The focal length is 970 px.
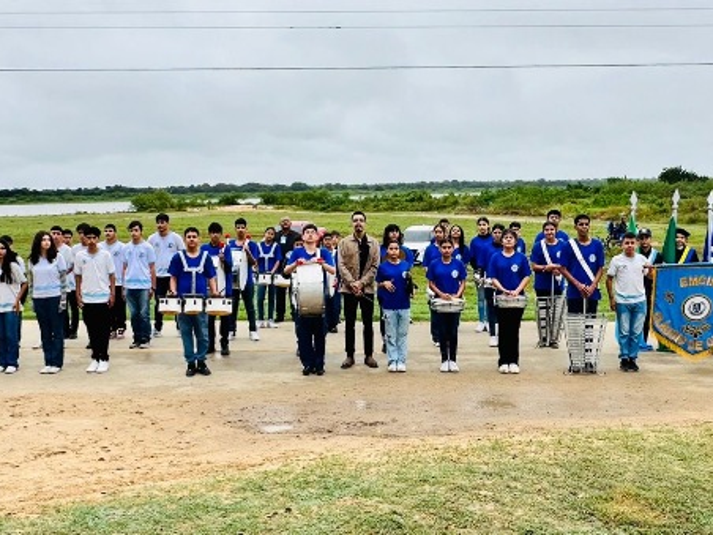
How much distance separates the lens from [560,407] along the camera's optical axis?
9.75 meters

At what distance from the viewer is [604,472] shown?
22.9ft

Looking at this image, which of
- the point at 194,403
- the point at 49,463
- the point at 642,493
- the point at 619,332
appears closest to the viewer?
the point at 642,493

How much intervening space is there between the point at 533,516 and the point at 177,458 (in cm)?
317

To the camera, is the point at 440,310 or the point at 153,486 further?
the point at 440,310

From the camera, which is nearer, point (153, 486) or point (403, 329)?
point (153, 486)

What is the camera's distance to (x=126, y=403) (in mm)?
10118

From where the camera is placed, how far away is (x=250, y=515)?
6048mm

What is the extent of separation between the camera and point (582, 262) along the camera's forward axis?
1221cm

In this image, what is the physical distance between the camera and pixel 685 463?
7268 millimetres

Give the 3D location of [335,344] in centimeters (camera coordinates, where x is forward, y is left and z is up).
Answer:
(1394, 31, -112)

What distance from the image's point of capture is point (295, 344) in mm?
13886

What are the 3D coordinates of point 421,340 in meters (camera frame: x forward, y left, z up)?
(14.28, -0.97, -1.07)

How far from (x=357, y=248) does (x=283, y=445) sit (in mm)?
3982

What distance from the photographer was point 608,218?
58.1 metres

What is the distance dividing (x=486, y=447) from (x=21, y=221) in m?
64.1

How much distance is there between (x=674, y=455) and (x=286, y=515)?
127 inches

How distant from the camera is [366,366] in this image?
12129 mm

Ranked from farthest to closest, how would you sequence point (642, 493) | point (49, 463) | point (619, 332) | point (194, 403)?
point (619, 332) > point (194, 403) > point (49, 463) > point (642, 493)

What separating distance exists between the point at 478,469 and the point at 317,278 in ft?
16.2

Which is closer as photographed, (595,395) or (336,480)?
(336,480)

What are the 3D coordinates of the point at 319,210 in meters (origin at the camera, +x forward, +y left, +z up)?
(78.21, 3.01, 4.60)

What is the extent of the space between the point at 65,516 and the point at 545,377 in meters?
6.63
